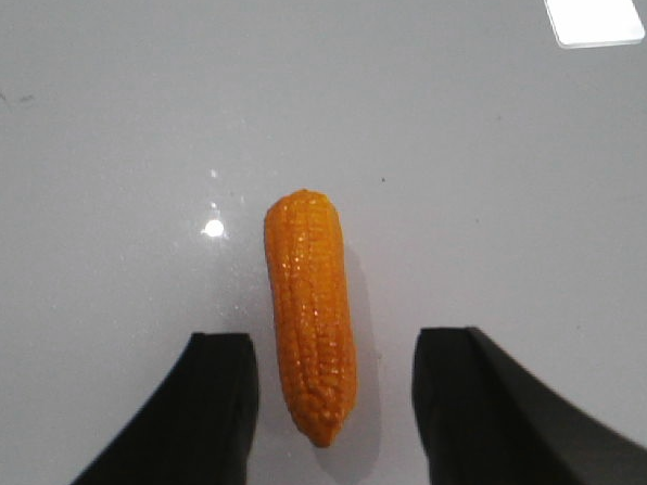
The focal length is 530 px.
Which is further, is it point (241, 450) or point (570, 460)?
point (241, 450)

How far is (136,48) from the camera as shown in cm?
41.7

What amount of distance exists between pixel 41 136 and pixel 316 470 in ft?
0.97

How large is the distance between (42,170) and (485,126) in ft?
0.99

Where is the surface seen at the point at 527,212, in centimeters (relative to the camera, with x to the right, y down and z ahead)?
(12.3, -1.9, 32.5)

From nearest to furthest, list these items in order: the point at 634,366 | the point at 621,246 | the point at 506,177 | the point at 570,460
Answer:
the point at 570,460 → the point at 634,366 → the point at 621,246 → the point at 506,177

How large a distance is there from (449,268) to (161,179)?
0.642ft

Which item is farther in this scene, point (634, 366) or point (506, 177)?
point (506, 177)

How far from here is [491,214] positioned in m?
0.33

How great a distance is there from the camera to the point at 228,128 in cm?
37.3

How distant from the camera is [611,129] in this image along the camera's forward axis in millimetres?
349

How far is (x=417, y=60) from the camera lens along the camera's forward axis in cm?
39.0

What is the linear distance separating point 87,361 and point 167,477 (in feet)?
0.84

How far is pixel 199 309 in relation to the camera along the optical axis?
0.31 meters

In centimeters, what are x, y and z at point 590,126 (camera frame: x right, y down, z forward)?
(17.5, -7.6, 35.2)

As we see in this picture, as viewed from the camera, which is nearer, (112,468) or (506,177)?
(112,468)

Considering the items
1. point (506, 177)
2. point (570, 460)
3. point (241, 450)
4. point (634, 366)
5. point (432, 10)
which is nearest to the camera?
point (570, 460)

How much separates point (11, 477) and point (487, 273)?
10.81 inches

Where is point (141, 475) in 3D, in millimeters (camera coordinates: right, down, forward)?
(-25, 32, 75)

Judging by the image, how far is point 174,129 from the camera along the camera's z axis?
37.6 cm

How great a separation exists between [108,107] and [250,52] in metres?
0.11

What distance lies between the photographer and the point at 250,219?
13.27 inches

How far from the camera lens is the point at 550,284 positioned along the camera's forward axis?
11.95 inches
